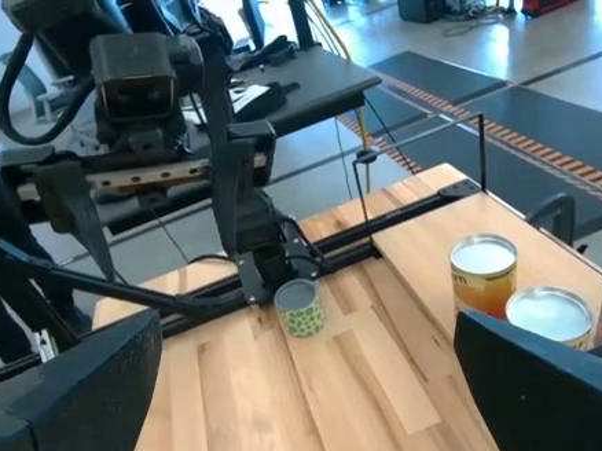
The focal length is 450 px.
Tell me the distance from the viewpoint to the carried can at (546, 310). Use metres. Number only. 0.404
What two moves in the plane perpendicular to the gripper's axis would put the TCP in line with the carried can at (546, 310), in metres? 0.240 to the right and 0.137 down
